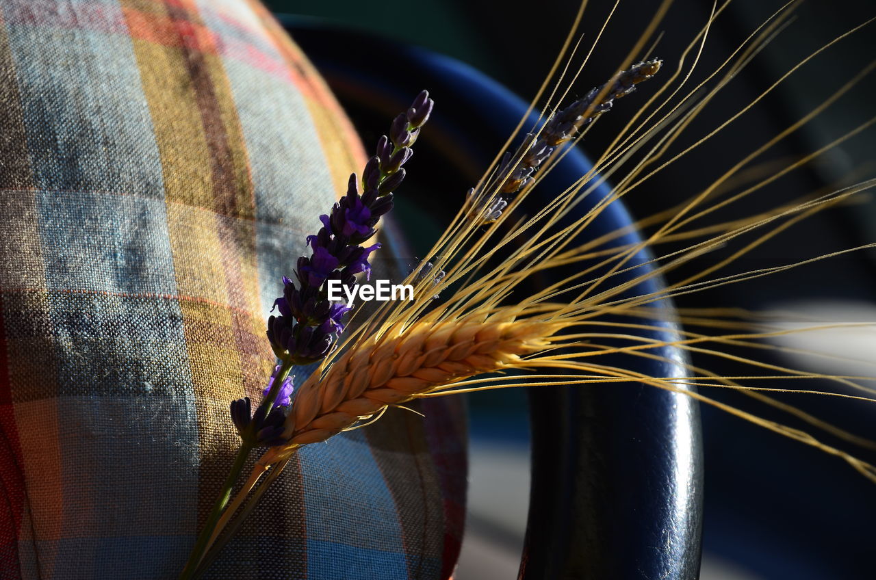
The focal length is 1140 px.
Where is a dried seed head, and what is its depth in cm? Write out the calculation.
Location: (410, 368)
Edges: (287, 420), (557, 323)
Span in pixels = sqrt((557 - 287)**2 + (420 - 323)**2) = 287 px
True span ~ 5.2 cm
Depth = focal length * true span / span in pixels = 1140 * 5.2 / 287 = 20.7 cm
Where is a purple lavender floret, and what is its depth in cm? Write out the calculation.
Location: (343, 248)
Edges: (278, 398), (425, 93)
Span in pixels = sqrt((425 - 278)**2 + (398 - 93)**2) = 339 px
True span ~ 6.0 cm
Depth = focal length * true span / span in pixels = 1140 * 6.0 / 339 = 20.2 cm
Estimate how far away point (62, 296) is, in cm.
25.1
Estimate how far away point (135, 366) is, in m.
0.251
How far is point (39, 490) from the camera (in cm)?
24.5
